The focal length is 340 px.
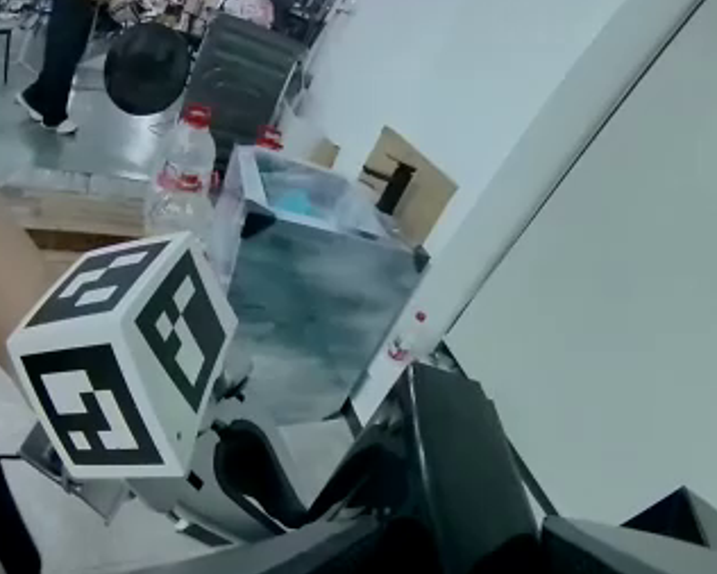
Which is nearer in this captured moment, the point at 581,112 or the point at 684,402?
the point at 684,402

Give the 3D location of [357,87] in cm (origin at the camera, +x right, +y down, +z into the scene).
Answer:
(-4.8, -104.2, 177.1)

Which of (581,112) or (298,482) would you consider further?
(581,112)

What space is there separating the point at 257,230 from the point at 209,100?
58.00 inches

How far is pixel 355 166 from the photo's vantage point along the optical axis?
159.4 cm

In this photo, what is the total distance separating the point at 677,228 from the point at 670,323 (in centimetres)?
24.0

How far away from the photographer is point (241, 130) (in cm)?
194.4

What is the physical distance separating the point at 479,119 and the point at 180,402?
3.522 feet

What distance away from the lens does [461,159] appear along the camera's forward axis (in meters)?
0.99

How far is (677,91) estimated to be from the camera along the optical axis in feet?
2.06

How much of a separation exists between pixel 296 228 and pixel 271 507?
643 mm

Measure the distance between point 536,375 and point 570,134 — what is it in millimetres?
712

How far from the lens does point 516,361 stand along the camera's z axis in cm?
94.7

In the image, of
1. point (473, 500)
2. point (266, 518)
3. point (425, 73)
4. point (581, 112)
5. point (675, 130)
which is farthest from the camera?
point (425, 73)

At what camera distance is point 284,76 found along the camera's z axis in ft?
6.19

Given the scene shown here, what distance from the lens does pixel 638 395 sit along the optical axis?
0.61 m

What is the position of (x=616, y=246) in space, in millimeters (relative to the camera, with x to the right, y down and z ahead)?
(651, -136, 735)

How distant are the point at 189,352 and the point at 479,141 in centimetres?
99.8

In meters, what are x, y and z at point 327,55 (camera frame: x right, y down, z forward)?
(-0.283, -1.595, 2.305)

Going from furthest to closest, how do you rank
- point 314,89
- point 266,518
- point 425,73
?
point 314,89, point 425,73, point 266,518

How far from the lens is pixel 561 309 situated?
84.4cm

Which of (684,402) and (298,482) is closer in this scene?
(298,482)

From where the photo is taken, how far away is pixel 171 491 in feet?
0.49
